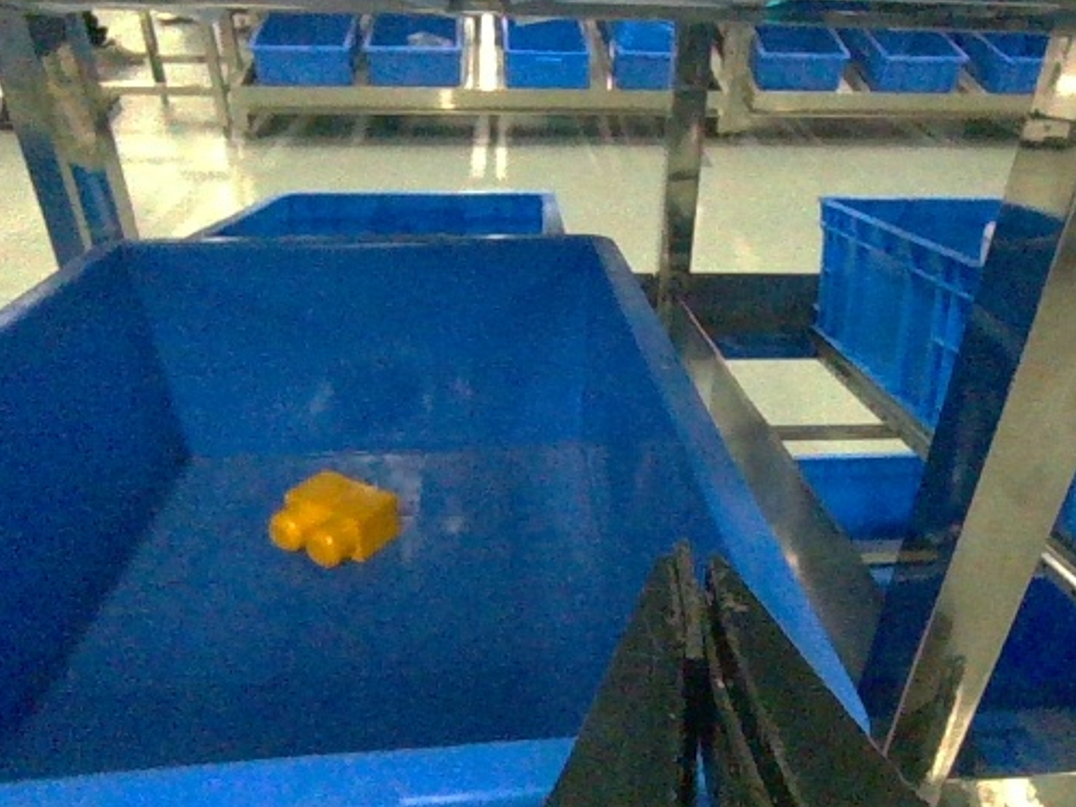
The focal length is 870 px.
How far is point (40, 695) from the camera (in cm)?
44.0
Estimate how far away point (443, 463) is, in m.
0.654
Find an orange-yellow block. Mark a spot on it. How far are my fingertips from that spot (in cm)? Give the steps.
Where the fingertips would meet: at (688, 591), depth ≈ 10.0 cm
Orange-yellow block: at (339, 517), depth ≈ 54.1 cm
Forward = object depth - fingertip depth = 54.1 - 10.0 = 44.1 cm
Right of the fingertips ≈ -17.9 cm
Down from the fingertips ≈ 5.4 cm
Straight-line distance = √(forward² + right² + down²) = √(44.1² + (-17.9)² + 5.4²) = 47.9 cm
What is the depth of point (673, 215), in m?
1.016
